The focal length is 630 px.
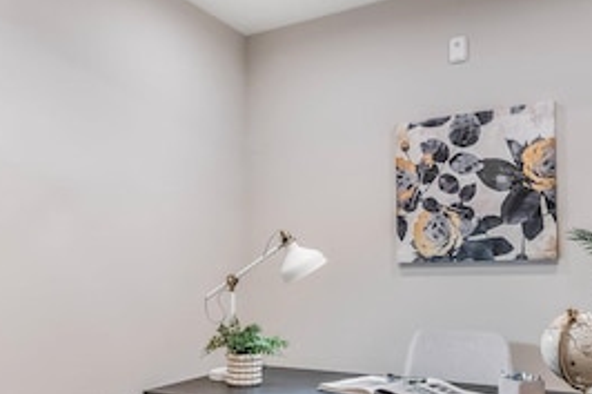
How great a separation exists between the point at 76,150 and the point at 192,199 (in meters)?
0.91

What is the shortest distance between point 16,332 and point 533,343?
244 cm

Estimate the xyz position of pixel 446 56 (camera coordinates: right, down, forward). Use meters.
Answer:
(0.76, -0.72, 3.60)

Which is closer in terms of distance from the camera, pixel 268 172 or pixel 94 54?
pixel 94 54

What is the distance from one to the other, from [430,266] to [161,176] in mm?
1522

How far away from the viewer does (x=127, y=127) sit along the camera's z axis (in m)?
3.13

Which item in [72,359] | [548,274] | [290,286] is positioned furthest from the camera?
[290,286]

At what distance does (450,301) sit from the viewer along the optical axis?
11.2 ft

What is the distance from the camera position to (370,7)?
12.6ft

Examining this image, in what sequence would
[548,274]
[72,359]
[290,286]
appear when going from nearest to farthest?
[72,359], [548,274], [290,286]

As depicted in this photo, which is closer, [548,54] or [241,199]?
[548,54]

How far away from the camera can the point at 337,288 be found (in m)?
3.72

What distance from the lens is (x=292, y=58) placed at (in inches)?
160

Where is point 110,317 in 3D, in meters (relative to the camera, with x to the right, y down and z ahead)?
(-0.90, 0.58, 2.88)

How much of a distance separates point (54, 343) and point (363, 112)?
217 centimetres

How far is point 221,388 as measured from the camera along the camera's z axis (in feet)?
7.44

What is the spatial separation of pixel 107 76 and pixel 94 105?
183mm

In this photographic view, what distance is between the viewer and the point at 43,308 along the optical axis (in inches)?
99.4

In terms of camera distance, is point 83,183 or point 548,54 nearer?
point 83,183

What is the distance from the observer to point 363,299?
11.9ft

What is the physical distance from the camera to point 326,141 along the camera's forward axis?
3.87 m

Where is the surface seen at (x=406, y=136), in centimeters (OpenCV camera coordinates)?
(57, -30, 360)

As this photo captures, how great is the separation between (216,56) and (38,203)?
1715 mm
